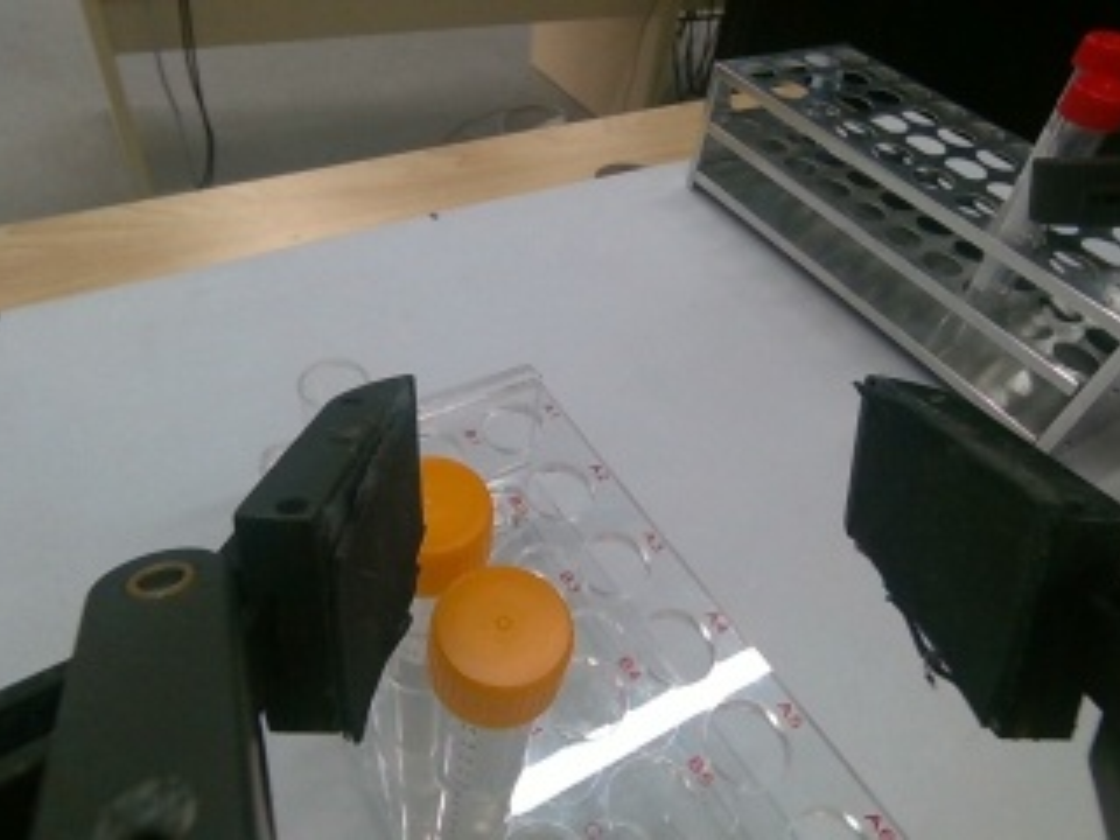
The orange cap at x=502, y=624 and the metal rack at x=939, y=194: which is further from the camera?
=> the metal rack
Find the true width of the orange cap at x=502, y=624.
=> roughly 20 mm
